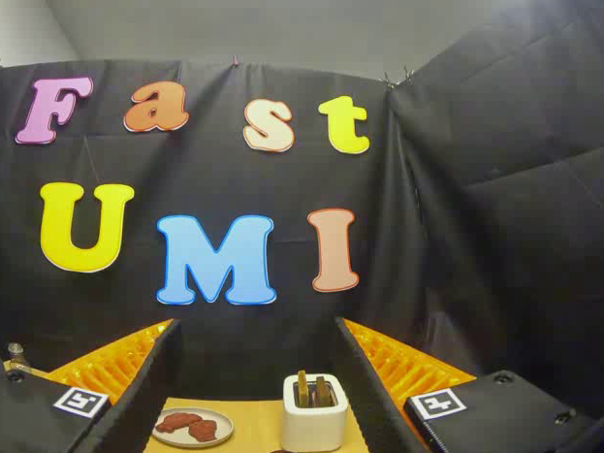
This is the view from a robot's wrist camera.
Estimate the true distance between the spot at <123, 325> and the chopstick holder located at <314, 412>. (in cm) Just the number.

61.4

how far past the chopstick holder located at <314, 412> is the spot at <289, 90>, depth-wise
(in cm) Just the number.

62.8

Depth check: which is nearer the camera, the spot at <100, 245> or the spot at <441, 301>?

spot at <100, 245>

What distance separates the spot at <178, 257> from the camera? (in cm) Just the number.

83.8

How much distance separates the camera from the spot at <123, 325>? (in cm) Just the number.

75.9

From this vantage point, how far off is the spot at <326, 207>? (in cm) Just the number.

101.5

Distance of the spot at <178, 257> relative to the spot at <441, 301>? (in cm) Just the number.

86.2

